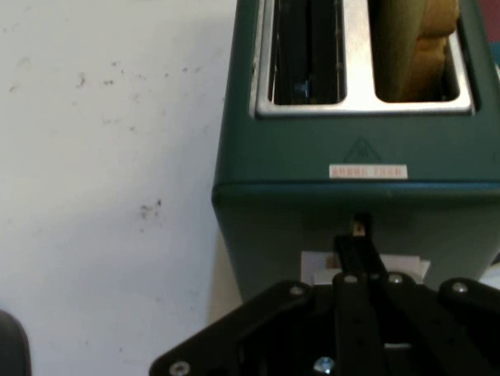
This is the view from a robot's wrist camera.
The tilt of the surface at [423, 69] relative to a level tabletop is 78 deg.
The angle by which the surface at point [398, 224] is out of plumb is 2 deg.
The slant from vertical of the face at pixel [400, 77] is 8 deg.
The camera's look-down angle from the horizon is 57 deg.
